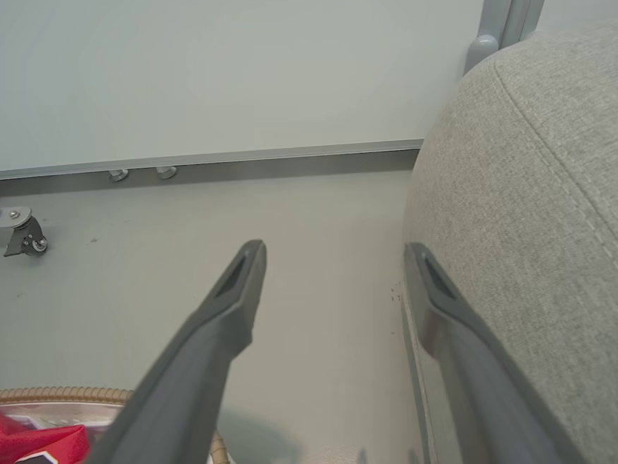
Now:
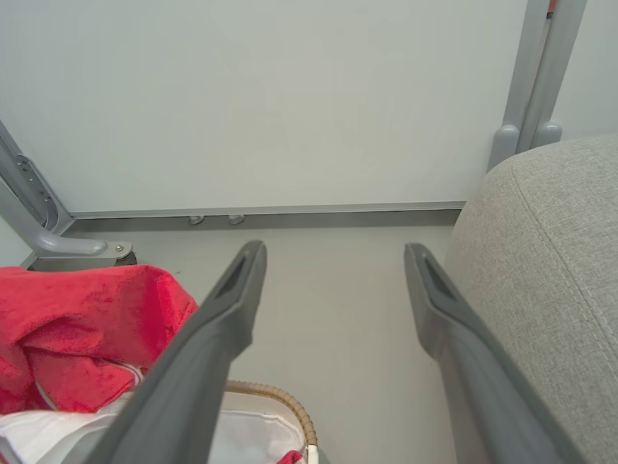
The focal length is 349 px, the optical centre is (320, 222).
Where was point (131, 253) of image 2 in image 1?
[31, 220]
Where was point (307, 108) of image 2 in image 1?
[227, 17]
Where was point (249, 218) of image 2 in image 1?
[182, 171]
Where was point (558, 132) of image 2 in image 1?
hidden
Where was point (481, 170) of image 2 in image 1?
[451, 97]
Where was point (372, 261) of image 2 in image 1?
[326, 214]
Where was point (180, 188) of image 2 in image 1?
[85, 136]
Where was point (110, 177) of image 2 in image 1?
out of view
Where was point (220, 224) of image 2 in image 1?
[148, 180]
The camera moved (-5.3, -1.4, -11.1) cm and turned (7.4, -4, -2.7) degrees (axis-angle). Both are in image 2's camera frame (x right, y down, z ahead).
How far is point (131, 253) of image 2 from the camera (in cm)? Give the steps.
Match in image 1: (31, 220)
Lens distortion: too large to triangulate
Estimated depth ≈ 69.9 cm
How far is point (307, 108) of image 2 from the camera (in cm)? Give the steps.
Match in image 1: (227, 17)
Lens distortion: small
Corrected for the turn = (227, 17) rotated by (-7.4, 4, 2.7) degrees = (266, 73)
Shift in x = 266 - 307 = -41 px
Pixels from centre = 266 - 320 = -54 px
Depth = (focal length * move right - pixels from centre * move ahead) / shift = (349 * (-5.3) - (-54) * (-11.1)) / (-41) = (-1849.7 - 599.4) / (-41) = -2449.1 / (-41) = 59.7 cm
